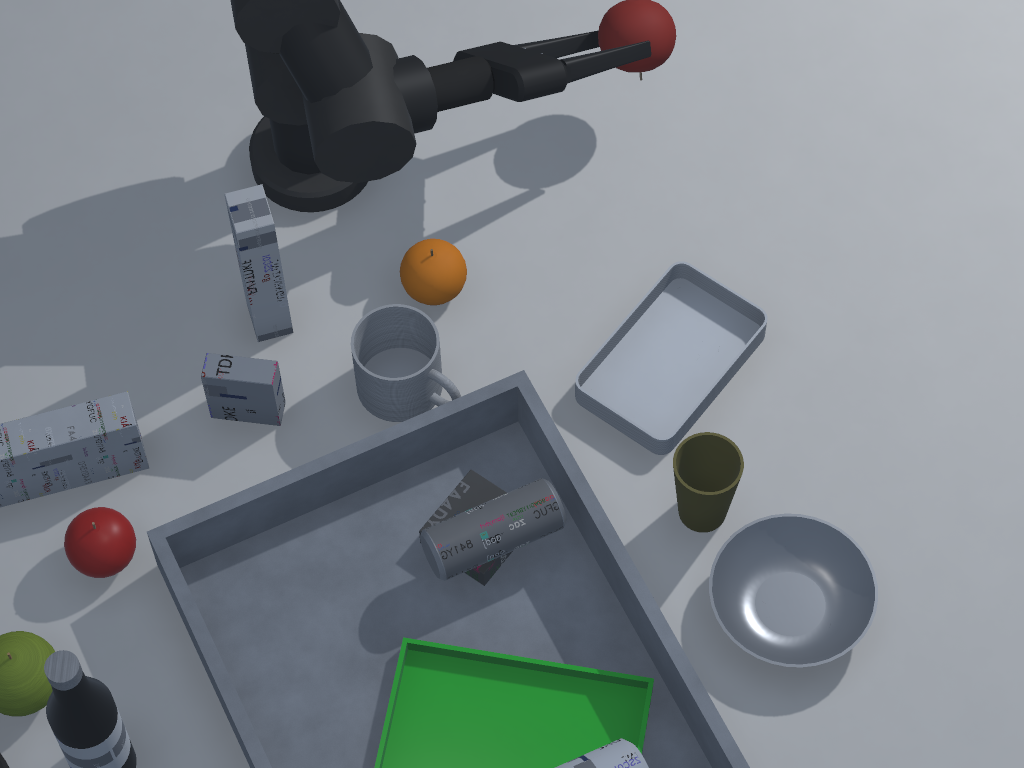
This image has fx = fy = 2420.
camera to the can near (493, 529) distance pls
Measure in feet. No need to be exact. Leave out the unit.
8

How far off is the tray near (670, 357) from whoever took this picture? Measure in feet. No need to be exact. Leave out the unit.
8

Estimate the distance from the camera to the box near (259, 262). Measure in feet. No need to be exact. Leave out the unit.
8

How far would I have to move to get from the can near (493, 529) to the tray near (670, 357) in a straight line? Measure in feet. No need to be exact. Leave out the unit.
1

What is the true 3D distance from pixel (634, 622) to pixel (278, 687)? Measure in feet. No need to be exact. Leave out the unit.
1

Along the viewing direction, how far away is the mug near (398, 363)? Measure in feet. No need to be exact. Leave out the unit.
8

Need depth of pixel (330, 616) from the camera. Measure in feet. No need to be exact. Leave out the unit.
8

